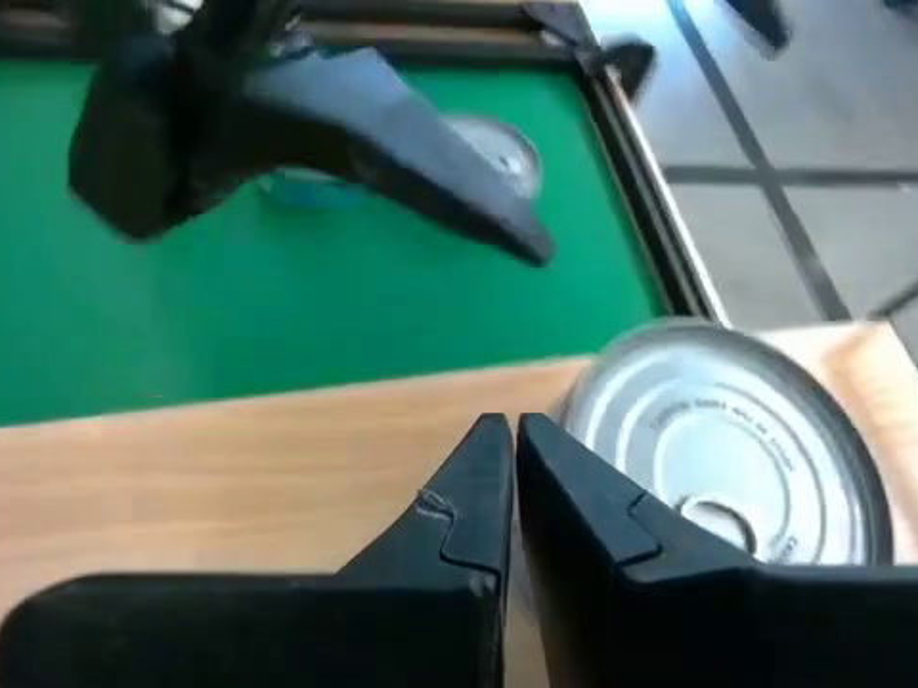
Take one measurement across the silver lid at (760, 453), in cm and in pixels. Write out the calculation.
Actual size: about 8.3 cm
Edge pixels: (609, 345), (891, 548)
Apparent size = sqrt((891 - 609)^2 + (548 - 345)^2) = 347 px
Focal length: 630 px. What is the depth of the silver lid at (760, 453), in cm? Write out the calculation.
Depth = focal length * actual size / apparent size = 630 * 8.3 / 347 = 15.1 cm
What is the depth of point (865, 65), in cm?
229.2
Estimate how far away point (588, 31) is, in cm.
54.2
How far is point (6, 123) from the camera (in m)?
0.401
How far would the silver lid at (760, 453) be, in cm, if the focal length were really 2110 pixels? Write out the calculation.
Depth = focal length * actual size / apparent size = 2110 * 8.3 / 347 = 50.5 cm
